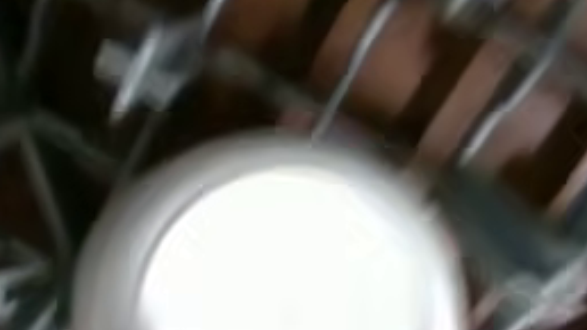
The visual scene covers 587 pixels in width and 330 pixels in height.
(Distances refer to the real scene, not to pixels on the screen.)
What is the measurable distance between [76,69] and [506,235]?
0.119m

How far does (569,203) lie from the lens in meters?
0.214

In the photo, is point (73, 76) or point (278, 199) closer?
point (278, 199)

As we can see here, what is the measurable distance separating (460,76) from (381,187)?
0.099 m

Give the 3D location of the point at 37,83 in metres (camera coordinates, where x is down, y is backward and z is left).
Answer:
(-0.023, -0.200, 0.071)

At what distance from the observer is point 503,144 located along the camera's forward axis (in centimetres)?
21.3

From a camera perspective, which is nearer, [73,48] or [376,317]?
[376,317]

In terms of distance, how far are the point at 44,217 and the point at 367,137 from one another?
0.095 m

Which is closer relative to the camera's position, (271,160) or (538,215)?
(271,160)

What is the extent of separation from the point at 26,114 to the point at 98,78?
0.073ft

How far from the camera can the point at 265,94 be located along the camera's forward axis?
0.206 m

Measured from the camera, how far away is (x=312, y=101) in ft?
0.680

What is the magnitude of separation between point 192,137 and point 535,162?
0.095 m

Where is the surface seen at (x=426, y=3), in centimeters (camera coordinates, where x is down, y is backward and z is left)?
(-4.2, -20.4, -3.4)

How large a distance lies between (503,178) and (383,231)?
0.107 m

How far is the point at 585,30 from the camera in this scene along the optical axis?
20.6 centimetres

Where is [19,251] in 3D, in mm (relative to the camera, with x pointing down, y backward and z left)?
(25, -204, 79)

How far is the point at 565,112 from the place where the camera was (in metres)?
0.211

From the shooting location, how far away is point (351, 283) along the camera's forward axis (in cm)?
11.7

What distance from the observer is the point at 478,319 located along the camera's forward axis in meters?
0.218

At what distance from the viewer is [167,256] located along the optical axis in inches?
4.56
